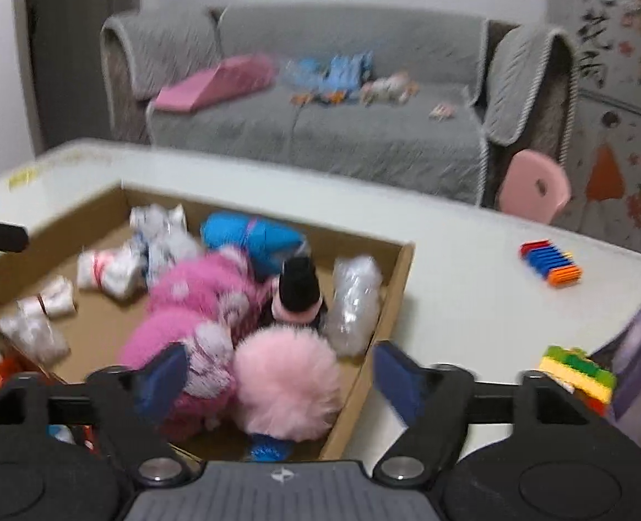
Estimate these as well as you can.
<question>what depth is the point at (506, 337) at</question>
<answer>Roughly 30.2 centimetres from the viewpoint.</answer>
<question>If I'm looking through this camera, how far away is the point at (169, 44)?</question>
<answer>Approximately 131.6 centimetres.</answer>
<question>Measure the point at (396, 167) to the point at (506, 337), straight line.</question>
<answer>Estimated: 85.9 centimetres.</answer>
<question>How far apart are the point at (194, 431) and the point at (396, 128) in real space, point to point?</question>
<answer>My estimate is 103.7 centimetres.</answer>
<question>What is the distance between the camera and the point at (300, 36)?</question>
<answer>Depth: 150.6 centimetres.</answer>
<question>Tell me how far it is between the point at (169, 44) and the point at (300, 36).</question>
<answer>Roughly 53.4 centimetres in a straight line.</answer>
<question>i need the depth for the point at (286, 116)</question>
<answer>Roughly 118.0 centimetres.</answer>
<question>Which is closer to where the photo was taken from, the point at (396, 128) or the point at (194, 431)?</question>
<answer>The point at (194, 431) is closest.</answer>
